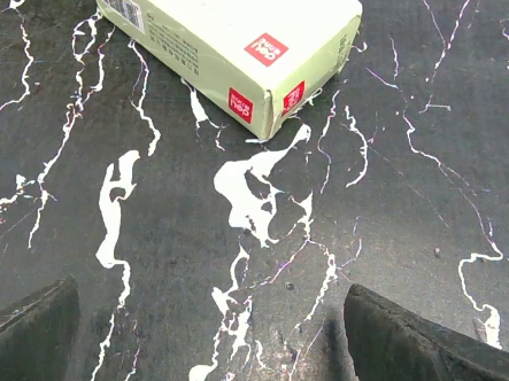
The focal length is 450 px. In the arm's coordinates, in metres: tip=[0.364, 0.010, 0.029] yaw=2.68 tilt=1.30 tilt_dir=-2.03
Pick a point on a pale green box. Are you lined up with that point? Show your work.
Pale green box: pixel (254, 30)
Spot straight below the gripper: (207, 306)
Gap right in the image ≈ 0.018 m
Gap up in the image ≈ 0.097 m
Image right, in the arm's axes = (cos(yaw), sin(yaw)) = (cos(2.68), sin(2.68)) = (-0.895, 0.445)
Image up, in the arm's axes = (-sin(yaw), cos(yaw)) = (-0.445, -0.895)
Move = gap right · image right + gap up · image up = 0.018 · (-0.895, 0.445) + 0.097 · (-0.445, -0.895) = (-0.059, -0.079) m
Target = tip + move = (0.364, 0.010) + (-0.059, -0.079) = (0.305, -0.069) m
Length of the move = √((-0.059)² + (-0.079)²) = 0.099 m
Lined up (within 0.02 m)? 0.099 ≥ 0.02, so no
